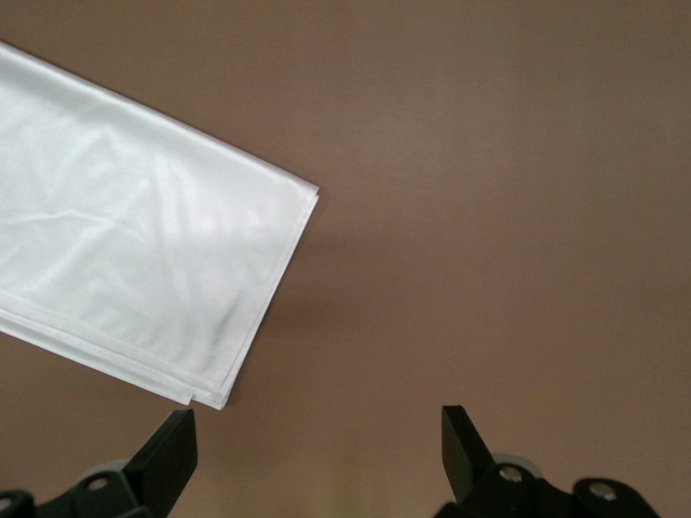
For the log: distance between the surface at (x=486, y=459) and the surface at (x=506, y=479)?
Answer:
The distance of the surface at (x=486, y=459) from the surface at (x=506, y=479) is about 1.3 cm.
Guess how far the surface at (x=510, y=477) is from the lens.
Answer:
From the viewpoint of this photo, the surface at (x=510, y=477) is 10.2 cm away.
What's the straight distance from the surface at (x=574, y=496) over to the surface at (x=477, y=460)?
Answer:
A string stretched from the surface at (x=574, y=496) to the surface at (x=477, y=460) would measure 2.4 cm.
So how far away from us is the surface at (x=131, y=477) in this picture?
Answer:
The depth of the surface at (x=131, y=477) is 11.1 cm.
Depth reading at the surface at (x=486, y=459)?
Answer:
The z-distance from the camera to the surface at (x=486, y=459) is 11.4 cm.
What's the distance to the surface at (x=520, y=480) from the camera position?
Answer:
Measured from the camera, the surface at (x=520, y=480) is 10.1 cm away.
